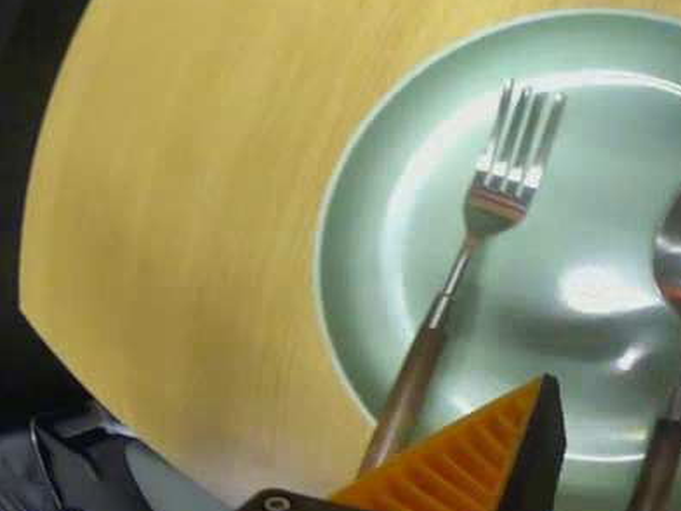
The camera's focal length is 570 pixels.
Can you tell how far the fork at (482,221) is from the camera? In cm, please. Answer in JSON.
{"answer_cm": 21.0}
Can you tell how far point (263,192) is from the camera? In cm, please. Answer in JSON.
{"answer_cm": 29.4}
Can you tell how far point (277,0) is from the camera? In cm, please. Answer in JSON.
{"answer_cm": 29.3}
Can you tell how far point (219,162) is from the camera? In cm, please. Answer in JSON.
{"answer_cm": 31.4}
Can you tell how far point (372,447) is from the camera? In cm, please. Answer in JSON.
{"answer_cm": 20.8}
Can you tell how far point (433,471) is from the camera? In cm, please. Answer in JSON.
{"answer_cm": 11.5}
